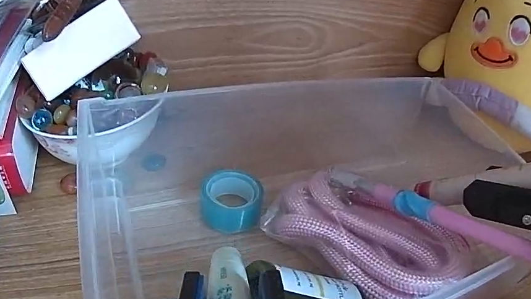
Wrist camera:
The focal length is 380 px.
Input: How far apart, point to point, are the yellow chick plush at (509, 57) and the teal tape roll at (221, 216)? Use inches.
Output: Just about 11.1 in.
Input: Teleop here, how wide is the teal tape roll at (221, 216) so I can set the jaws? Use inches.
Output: 1.4 in wide.
